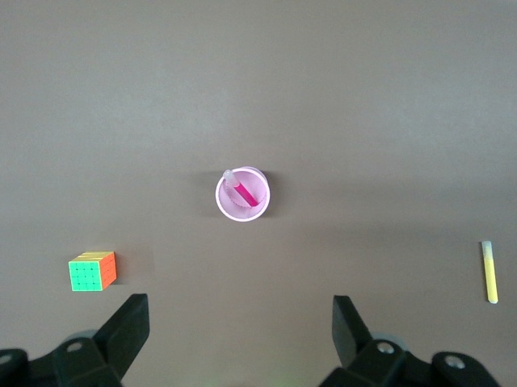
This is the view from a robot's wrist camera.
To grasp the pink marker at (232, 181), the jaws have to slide left.
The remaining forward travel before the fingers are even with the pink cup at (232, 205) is 43.4cm.
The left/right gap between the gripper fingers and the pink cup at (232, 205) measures 4.5cm left.
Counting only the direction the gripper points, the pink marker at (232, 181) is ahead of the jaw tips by 36.0cm.
